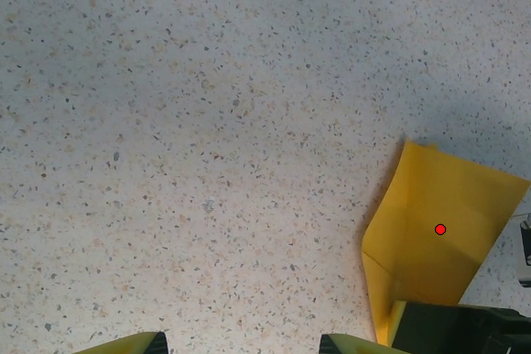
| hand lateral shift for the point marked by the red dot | Right: 14.9 cm |
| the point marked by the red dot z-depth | 26.9 cm |
